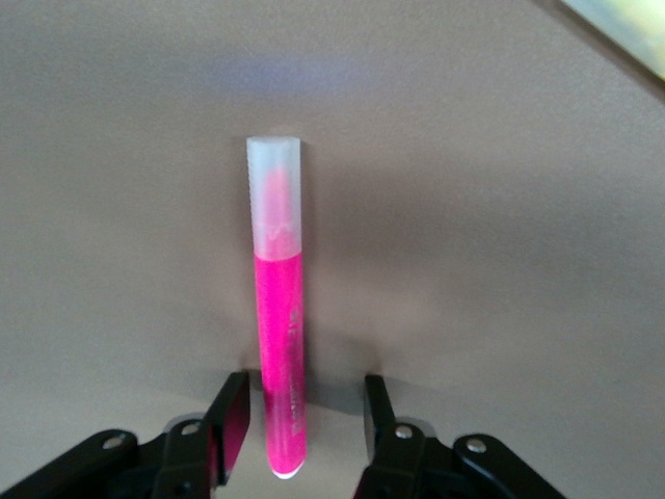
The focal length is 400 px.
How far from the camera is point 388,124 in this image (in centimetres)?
11.5

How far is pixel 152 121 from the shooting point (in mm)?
119

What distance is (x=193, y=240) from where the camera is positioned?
0.134 m

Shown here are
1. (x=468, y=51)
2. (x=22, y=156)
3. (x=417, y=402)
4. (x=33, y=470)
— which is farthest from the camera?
(x=33, y=470)

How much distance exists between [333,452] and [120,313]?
3.99 inches

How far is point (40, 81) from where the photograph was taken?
0.385ft

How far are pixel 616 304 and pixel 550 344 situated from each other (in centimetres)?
2.5

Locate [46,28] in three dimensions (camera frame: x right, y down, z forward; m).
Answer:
(-0.081, -0.062, 0.112)

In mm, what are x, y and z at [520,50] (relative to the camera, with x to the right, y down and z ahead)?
(49, -53, 105)

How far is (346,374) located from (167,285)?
0.072 meters

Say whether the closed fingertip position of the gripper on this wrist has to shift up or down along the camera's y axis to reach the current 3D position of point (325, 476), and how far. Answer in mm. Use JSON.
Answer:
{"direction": "down", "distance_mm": 38}

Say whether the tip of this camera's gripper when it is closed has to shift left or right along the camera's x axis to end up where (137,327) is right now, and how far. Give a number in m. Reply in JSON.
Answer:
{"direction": "left", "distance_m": 0.063}

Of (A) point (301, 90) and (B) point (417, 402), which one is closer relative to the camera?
(A) point (301, 90)

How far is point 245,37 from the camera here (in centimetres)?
10.9

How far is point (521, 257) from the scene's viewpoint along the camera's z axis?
0.128 meters

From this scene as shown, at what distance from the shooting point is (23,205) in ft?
0.437

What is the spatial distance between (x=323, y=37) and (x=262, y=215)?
0.171 feet

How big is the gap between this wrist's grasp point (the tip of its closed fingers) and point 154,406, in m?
0.064

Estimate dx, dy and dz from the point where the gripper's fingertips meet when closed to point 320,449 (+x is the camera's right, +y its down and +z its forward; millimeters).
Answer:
(5, 23, 3)

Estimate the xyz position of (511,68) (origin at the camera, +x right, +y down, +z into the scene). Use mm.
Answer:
(47, -49, 107)

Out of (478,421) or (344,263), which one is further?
(478,421)

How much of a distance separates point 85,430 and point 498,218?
18.8cm

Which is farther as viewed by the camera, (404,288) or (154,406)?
(154,406)

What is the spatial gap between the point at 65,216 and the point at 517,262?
0.150m

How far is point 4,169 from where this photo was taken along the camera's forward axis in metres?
0.129

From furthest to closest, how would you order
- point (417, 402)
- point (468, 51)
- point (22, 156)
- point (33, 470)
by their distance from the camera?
point (33, 470), point (417, 402), point (22, 156), point (468, 51)

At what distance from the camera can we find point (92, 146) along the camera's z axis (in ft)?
0.406
